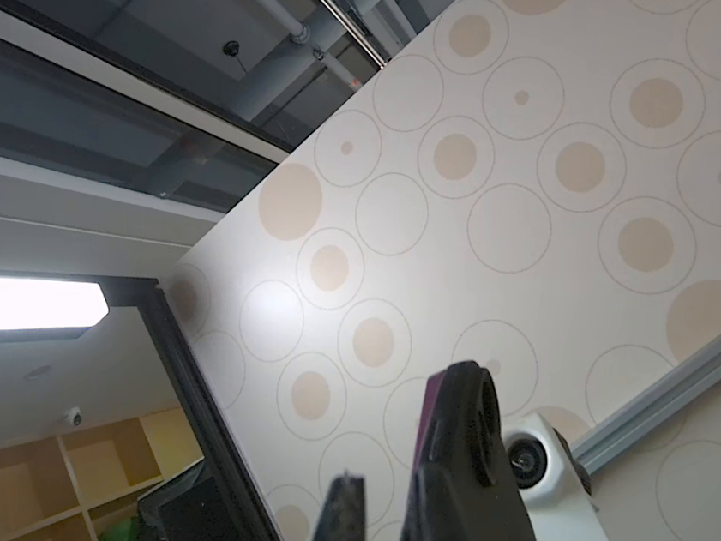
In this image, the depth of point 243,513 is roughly 80cm.
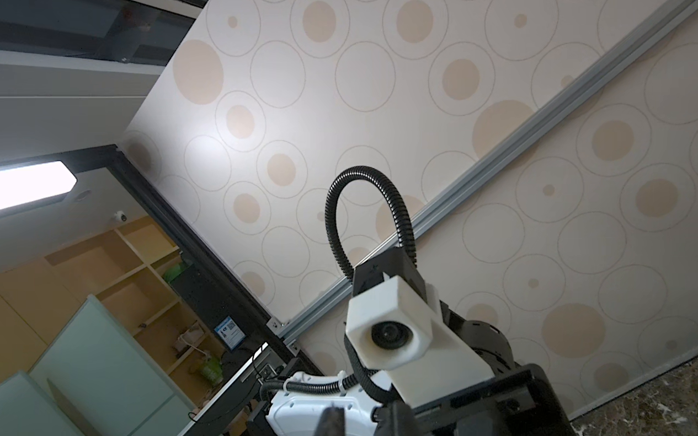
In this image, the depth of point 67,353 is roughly 261cm.
